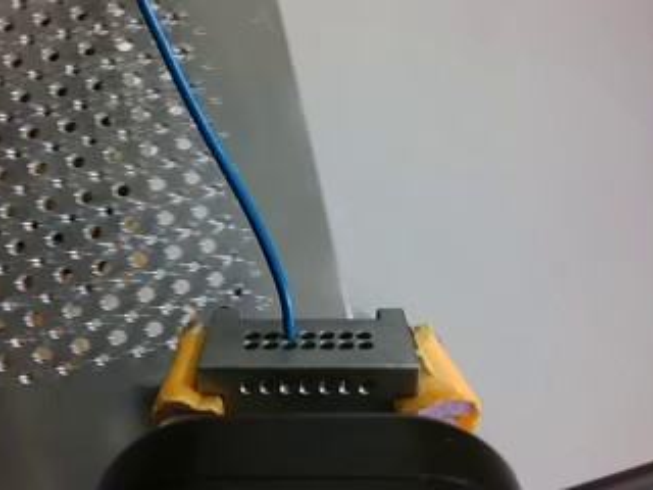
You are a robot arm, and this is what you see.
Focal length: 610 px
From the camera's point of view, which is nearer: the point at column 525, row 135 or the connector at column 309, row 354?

connector at column 309, row 354

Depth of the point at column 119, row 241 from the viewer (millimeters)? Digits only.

339

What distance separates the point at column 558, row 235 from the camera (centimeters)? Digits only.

42.6

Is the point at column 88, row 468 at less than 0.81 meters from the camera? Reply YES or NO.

YES

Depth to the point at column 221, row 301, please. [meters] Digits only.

0.349

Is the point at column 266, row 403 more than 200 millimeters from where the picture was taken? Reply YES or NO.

NO

